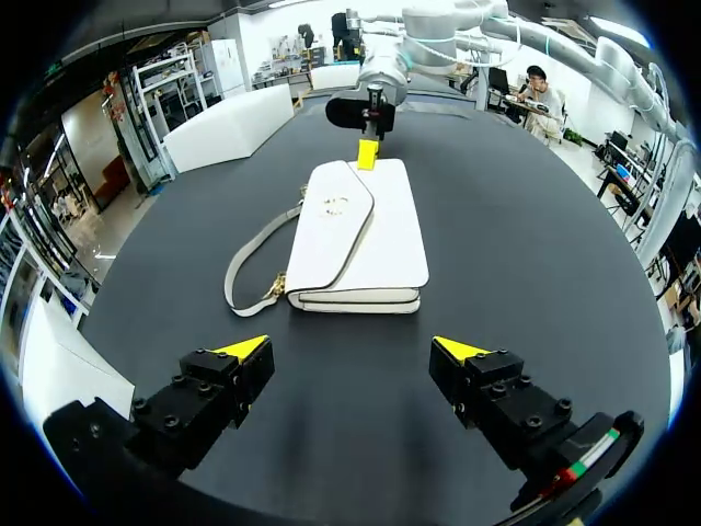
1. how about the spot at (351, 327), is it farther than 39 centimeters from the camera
No
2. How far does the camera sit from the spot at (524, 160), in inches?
Around 18.4 inches
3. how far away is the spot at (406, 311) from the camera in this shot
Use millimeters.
Around 222 millimeters
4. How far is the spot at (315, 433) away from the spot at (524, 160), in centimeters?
Around 74.2 centimeters
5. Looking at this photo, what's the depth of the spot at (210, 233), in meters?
Around 0.355 meters
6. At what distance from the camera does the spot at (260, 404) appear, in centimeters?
Around 18.5 centimeters
